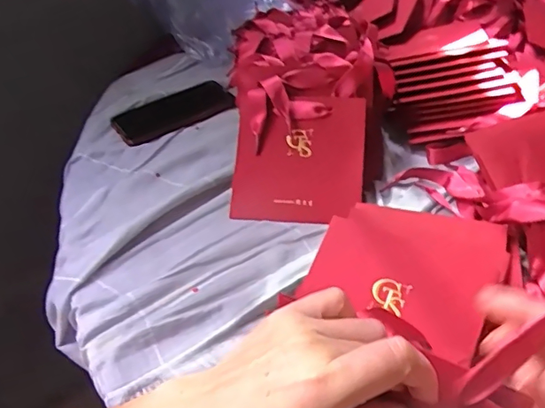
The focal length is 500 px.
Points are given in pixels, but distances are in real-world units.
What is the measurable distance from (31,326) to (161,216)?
632 millimetres

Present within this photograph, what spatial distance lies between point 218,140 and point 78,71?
457 millimetres

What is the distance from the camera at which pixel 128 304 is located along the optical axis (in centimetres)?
45.4

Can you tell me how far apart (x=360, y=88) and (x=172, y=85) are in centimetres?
36.2

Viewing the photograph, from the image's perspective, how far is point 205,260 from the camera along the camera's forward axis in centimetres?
48.8

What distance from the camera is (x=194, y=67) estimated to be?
0.79m

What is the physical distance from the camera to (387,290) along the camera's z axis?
39.2 centimetres

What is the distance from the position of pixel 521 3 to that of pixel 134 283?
0.71 metres

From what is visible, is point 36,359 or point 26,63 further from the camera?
point 36,359

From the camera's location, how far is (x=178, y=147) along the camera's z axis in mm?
628

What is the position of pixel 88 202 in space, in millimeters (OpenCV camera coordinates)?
(-207, -2, 563)

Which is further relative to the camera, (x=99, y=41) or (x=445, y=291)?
(x=99, y=41)

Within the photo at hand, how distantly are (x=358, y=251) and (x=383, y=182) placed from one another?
158 mm

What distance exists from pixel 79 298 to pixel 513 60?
63.4 centimetres

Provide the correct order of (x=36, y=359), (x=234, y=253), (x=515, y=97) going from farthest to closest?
(x=36, y=359) → (x=515, y=97) → (x=234, y=253)

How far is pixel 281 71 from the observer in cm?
56.2

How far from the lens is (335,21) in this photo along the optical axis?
599 millimetres

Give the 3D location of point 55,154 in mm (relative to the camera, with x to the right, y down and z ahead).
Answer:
(-375, -86, 862)

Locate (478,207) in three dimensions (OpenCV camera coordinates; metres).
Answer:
(0.200, 0.003, 0.480)

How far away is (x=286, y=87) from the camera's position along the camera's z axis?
54.9 cm

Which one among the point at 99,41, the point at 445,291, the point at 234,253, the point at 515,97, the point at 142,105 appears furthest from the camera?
the point at 99,41

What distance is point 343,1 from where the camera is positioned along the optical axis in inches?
32.64

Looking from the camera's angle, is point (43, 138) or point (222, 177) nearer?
point (222, 177)
